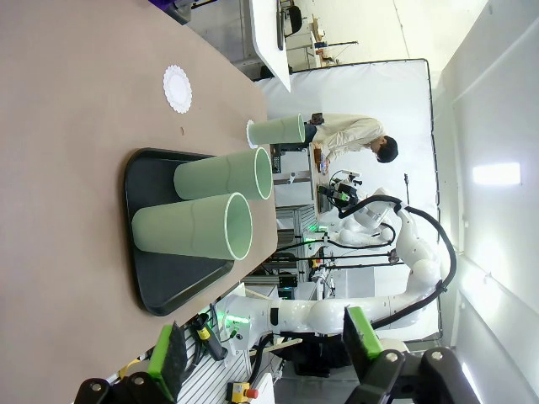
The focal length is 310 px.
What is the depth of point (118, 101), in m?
0.385
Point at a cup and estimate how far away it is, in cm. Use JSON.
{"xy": [212, 227], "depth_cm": 35.3}
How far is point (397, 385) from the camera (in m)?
0.085
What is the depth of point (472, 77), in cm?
270.8
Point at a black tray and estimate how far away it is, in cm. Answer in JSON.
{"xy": [169, 279], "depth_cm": 50.6}
